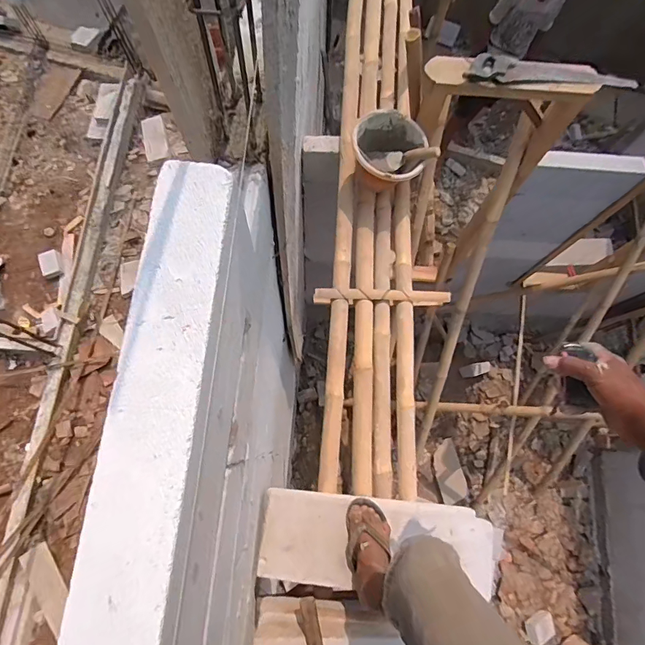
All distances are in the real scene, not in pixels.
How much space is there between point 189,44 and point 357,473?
121.0cm

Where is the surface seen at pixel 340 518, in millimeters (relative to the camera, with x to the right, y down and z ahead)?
(49, 534, 1139)

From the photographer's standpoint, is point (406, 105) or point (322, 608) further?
point (406, 105)

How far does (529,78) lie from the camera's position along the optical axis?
4.600 ft

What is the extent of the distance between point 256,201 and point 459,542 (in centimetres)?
103.7

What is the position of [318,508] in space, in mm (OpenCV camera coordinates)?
(-11, 506, 1139)

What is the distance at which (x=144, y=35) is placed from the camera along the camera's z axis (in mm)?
437

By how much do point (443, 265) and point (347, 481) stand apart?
6.005 feet

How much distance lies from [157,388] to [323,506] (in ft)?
3.011

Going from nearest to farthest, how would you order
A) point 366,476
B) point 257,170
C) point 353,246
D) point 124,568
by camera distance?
1. point 124,568
2. point 257,170
3. point 366,476
4. point 353,246

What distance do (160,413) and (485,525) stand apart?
1.132 m

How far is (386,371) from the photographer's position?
1.431 m

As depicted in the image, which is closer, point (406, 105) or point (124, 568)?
point (124, 568)

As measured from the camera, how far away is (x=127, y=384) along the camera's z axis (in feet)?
1.160

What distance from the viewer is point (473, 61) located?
132.4 centimetres

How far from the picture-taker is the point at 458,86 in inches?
53.08

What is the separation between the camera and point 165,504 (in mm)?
331

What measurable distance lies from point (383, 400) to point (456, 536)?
44.7cm

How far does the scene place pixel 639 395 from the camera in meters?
0.469

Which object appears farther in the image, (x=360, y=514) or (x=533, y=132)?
(x=533, y=132)

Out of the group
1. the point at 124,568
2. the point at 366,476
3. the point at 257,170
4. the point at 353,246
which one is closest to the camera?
the point at 124,568

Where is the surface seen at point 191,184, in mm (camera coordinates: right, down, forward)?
(-129, -135, 411)

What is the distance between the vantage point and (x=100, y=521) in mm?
326
